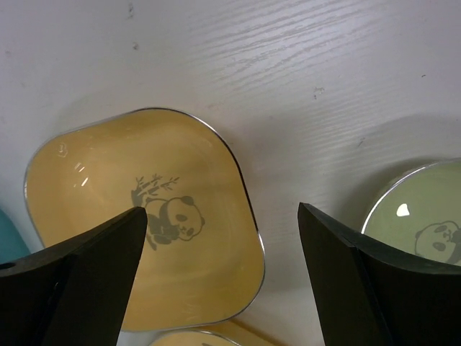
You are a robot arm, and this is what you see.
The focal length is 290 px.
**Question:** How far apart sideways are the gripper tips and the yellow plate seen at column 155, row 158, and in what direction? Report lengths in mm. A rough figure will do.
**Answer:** 46 left

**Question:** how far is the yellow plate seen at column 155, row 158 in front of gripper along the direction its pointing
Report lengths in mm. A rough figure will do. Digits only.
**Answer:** 53

